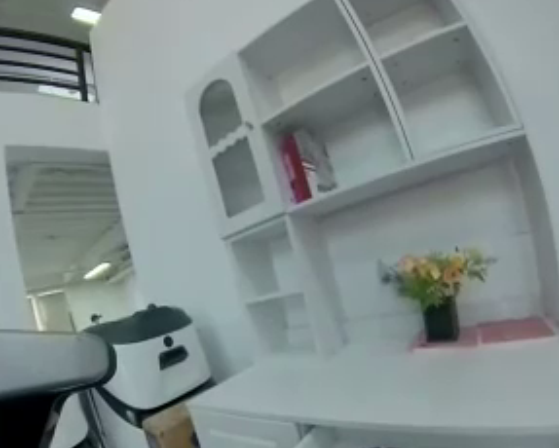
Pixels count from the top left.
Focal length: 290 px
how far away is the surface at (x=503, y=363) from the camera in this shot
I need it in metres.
about 0.559 metres
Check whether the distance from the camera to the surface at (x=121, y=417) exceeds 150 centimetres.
no
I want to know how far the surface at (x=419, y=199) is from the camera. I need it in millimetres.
about 990 millimetres
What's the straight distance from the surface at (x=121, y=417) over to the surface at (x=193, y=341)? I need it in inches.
about 18.8 inches
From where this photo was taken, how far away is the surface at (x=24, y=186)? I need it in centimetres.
about 190.8 centimetres
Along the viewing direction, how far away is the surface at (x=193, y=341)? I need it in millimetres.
about 1256 millimetres
